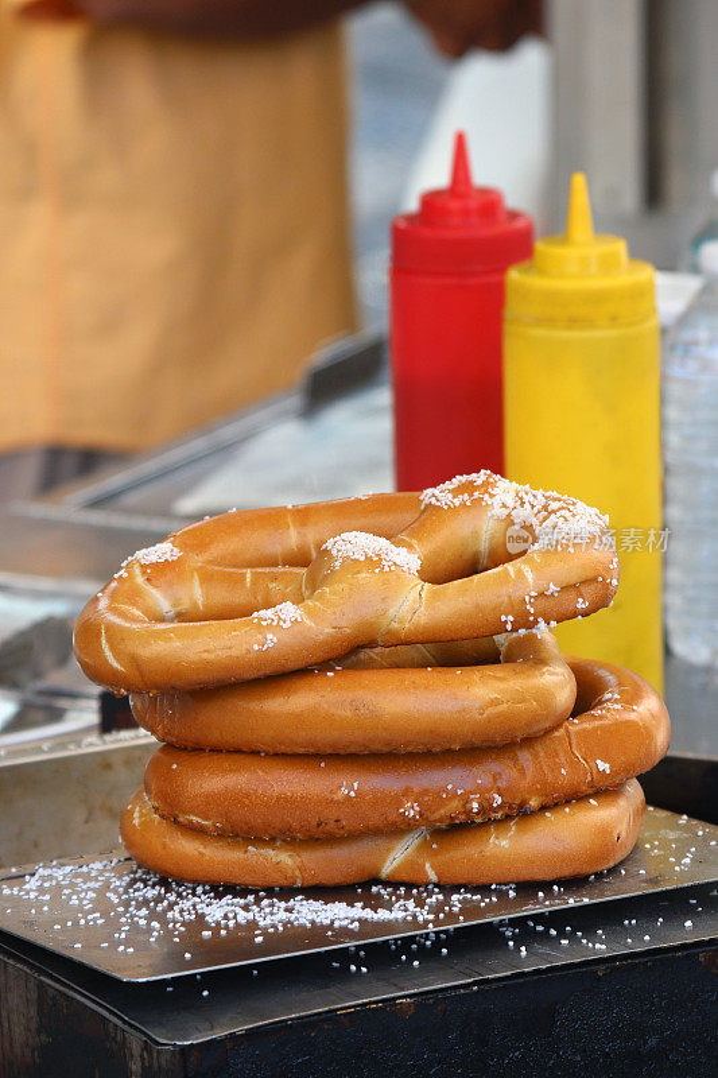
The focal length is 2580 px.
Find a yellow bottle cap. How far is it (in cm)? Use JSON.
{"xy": [581, 275], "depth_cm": 110.1}
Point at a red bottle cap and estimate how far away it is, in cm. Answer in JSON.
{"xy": [461, 228], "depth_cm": 122.0}
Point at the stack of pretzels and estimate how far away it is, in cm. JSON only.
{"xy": [379, 690], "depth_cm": 86.8}
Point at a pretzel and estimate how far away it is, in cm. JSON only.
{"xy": [346, 585], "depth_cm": 87.6}
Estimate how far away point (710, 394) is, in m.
1.207
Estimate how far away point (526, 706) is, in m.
0.870
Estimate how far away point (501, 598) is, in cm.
87.4
